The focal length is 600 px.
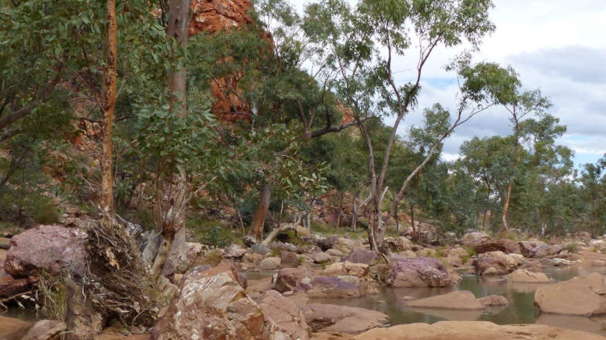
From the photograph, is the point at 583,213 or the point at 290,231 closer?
the point at 290,231

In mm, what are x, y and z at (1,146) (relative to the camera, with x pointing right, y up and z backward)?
(-10573, 838, -20374)

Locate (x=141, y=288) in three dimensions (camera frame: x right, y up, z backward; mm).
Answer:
(-2219, -1629, -8093)

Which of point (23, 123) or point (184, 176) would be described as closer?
point (184, 176)

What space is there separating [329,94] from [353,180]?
9.48 metres

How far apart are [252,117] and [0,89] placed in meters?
12.6

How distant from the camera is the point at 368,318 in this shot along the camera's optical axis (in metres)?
10.1

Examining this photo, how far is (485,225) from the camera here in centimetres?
4883

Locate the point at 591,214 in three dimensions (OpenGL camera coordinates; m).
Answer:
(21.89, -3.40, -46.92)

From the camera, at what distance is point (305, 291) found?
14.7m

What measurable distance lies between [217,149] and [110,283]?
2.45 metres

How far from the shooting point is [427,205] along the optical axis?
3888 centimetres

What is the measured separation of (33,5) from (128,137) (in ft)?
11.9

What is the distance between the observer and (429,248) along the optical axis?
107ft

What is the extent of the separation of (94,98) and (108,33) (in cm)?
108

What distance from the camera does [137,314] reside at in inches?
326

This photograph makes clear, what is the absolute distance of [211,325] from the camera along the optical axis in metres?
5.86

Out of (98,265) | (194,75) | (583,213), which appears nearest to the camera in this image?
(98,265)

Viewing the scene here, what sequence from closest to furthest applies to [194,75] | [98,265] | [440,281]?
[98,265] < [440,281] < [194,75]

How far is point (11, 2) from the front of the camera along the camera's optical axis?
17140 mm

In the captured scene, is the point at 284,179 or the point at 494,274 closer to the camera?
the point at 284,179

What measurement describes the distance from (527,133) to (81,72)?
42.7 meters

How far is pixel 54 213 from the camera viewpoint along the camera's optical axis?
2797 cm
